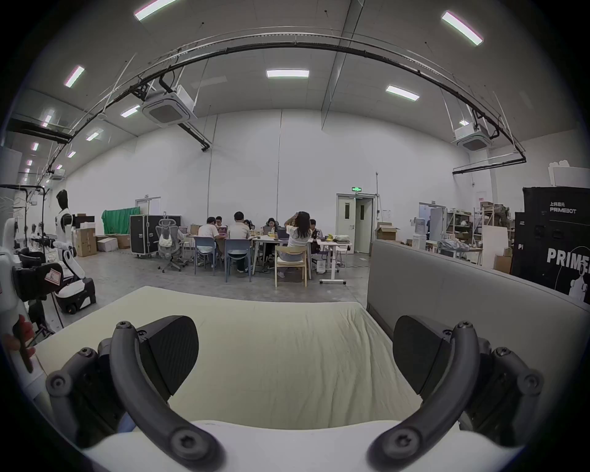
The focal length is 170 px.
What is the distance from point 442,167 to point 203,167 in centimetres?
1027.8

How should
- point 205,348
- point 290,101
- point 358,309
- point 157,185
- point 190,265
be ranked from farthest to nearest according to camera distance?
point 157,185
point 290,101
point 190,265
point 358,309
point 205,348

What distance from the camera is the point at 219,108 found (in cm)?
510.3

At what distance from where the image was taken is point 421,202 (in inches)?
235.41

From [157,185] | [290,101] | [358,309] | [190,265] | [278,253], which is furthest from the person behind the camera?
[157,185]

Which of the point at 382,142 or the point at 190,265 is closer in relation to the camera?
the point at 190,265

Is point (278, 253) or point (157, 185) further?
point (157, 185)

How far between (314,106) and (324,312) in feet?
22.423

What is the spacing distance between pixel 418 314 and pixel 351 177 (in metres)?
5.974

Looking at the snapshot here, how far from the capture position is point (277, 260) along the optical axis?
2991 millimetres

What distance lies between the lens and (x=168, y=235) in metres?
3.012

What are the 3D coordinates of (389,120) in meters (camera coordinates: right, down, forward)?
(3.880, -4.755, 5.498)

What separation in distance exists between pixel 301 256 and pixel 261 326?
205.8 centimetres

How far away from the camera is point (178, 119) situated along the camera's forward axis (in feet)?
8.502

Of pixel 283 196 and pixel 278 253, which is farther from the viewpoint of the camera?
pixel 283 196

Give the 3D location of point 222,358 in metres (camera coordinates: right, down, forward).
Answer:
(-0.332, 0.561, 0.635)

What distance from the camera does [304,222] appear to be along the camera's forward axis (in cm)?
279.6

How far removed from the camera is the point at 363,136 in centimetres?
566.7

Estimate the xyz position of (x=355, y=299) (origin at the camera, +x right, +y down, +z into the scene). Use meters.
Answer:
(0.893, 0.929, 2.397)

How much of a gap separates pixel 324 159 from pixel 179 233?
5.066 meters

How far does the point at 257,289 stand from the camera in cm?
274.4

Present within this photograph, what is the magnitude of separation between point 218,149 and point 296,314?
6515mm

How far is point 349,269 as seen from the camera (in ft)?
13.846
